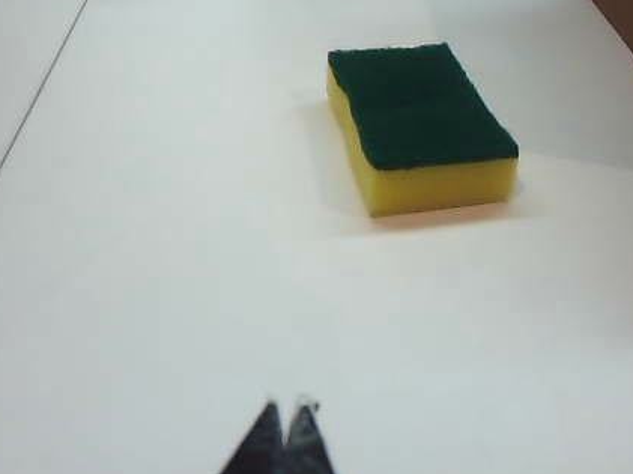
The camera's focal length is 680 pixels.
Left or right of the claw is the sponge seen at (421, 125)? I'm going with right.
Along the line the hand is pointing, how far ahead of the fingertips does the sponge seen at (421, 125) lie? About 8.8 inches.
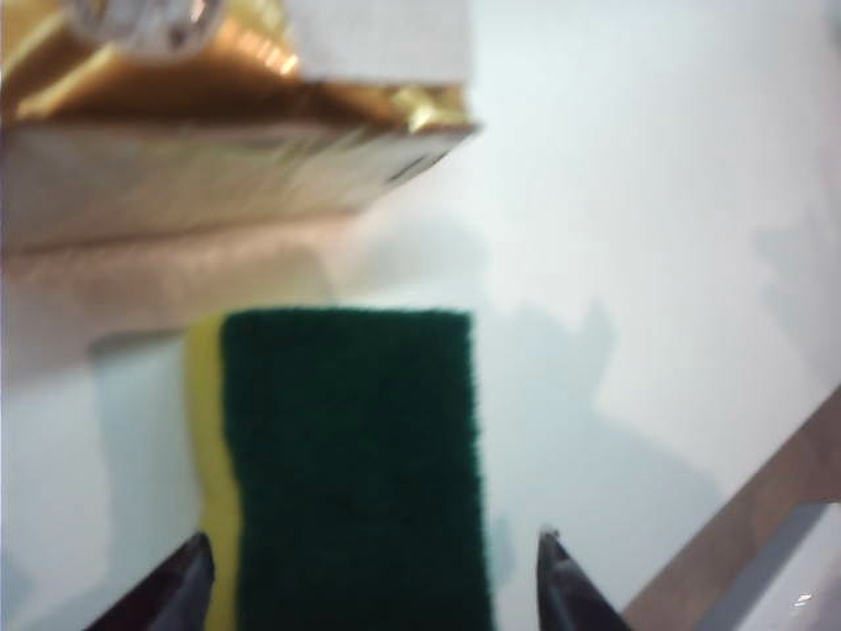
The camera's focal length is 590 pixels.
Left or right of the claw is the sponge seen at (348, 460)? I'm going with left.
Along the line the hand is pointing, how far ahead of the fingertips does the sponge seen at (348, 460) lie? About 1.6 inches.
